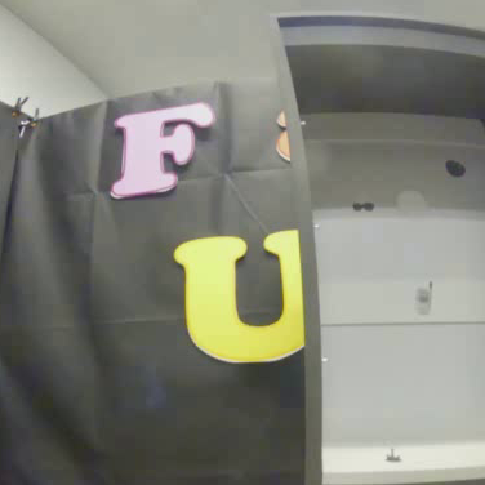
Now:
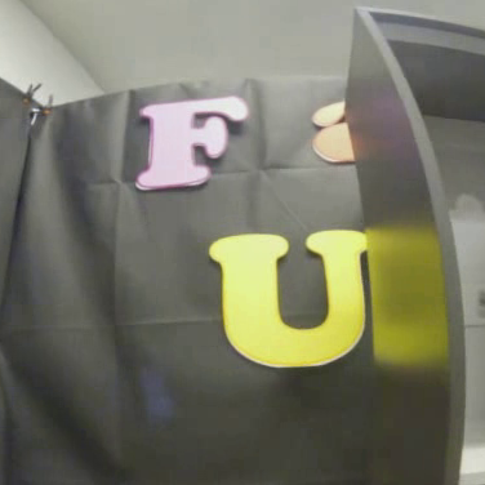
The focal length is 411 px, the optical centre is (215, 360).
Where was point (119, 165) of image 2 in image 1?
[96, 175]
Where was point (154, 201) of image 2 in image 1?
[127, 208]
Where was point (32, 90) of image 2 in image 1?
[20, 104]
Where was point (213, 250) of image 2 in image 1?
[178, 254]
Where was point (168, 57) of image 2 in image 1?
[159, 61]
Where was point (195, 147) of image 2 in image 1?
[164, 155]
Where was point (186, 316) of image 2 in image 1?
[155, 315]
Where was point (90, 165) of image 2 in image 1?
[71, 176]
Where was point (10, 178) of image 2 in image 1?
[0, 191]
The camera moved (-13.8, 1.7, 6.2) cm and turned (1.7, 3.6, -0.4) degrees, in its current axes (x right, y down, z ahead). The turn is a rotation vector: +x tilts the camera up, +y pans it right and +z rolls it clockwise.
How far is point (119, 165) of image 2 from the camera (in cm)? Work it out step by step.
Same point in image 1: (96, 175)
Lens distortion: too large to triangulate
Depth ≈ 91.0 cm
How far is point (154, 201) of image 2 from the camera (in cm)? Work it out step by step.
Same point in image 1: (127, 208)
Lens distortion: too large to triangulate
Depth ≈ 91.0 cm
